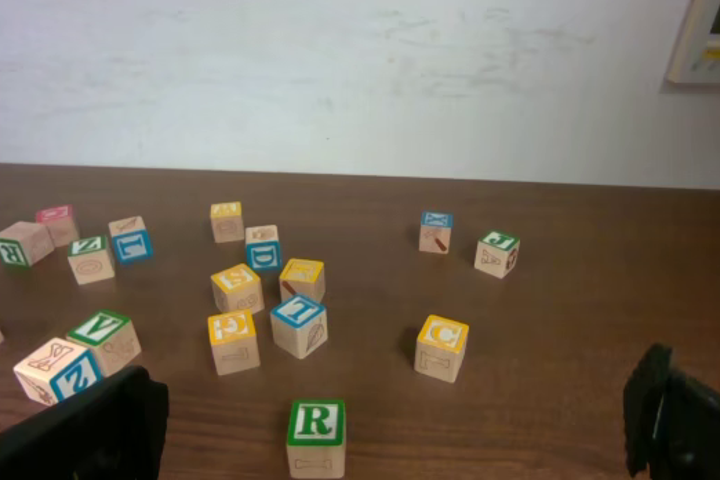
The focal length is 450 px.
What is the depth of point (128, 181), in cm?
60.0
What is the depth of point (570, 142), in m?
0.593
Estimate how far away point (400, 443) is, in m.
0.270
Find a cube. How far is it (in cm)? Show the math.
Location: (442, 340)
Endpoints: (432, 375), (449, 319)
Span in pixels = √((449 − 432)² + (375 − 319)²) = 59 px
Actual span ≈ 4.1 cm
Depth = focal length × actual span / span in pixels = 450 × 4.1 / 59 = 31.3 cm
